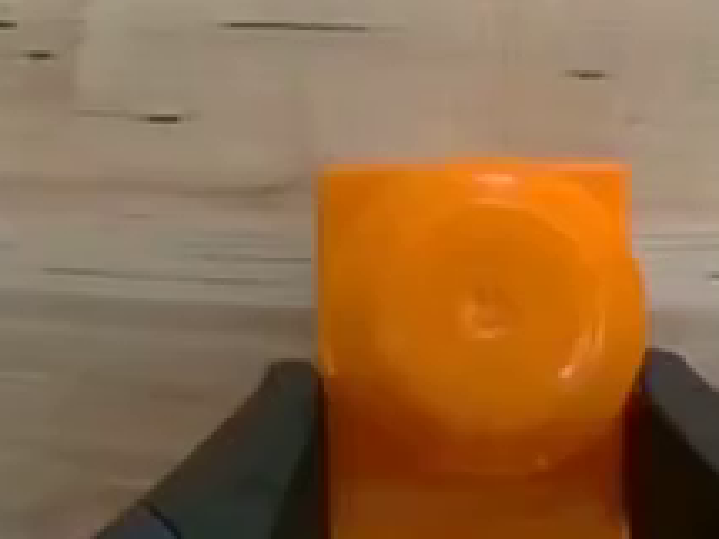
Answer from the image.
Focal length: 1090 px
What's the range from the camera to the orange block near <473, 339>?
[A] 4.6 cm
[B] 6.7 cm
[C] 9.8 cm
[C]
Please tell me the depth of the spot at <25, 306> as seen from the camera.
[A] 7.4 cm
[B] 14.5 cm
[B]
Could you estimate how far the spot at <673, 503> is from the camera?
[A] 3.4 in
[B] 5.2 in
[A]
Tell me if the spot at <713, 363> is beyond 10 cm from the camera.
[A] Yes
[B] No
[A]
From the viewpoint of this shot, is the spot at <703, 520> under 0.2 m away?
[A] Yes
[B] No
[A]
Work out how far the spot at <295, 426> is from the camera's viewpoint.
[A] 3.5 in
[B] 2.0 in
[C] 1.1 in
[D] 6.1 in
[A]
